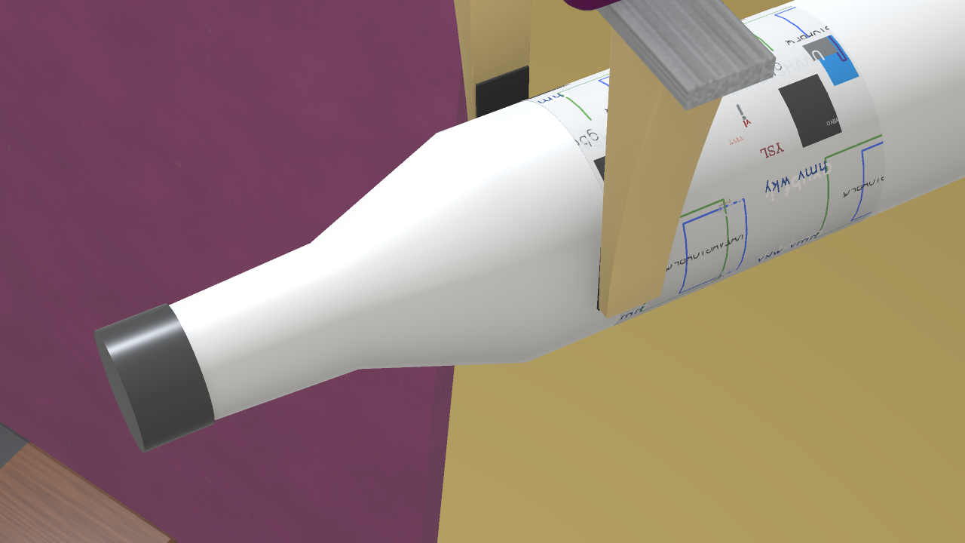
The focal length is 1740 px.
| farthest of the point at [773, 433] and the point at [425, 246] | The point at [773, 433]. |
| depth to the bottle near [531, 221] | 397 millimetres. |
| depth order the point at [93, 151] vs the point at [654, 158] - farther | The point at [93, 151]. |
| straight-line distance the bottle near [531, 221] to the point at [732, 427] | 1260 millimetres. |
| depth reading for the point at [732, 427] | 1627 millimetres. |
